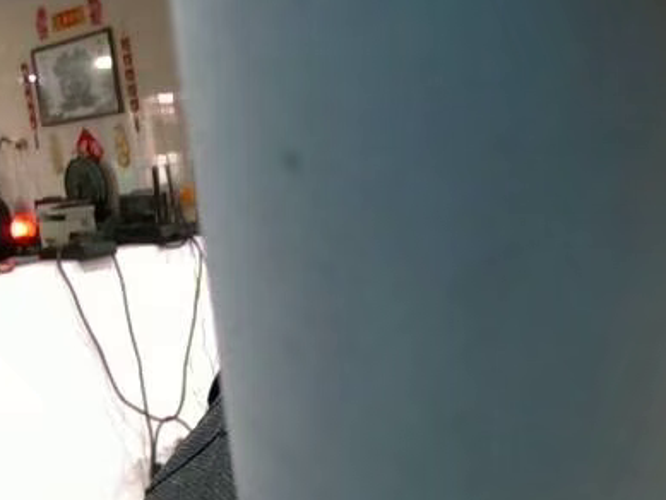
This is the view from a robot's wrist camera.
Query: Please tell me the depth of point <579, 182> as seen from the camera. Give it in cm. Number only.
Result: 4.3
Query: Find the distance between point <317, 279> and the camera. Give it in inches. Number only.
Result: 1.9
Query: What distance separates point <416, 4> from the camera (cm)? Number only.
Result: 3.9
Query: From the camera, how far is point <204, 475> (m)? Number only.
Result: 0.075
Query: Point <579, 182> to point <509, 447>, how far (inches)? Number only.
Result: 0.8
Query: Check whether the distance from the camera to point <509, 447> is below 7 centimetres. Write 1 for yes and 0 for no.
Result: 1
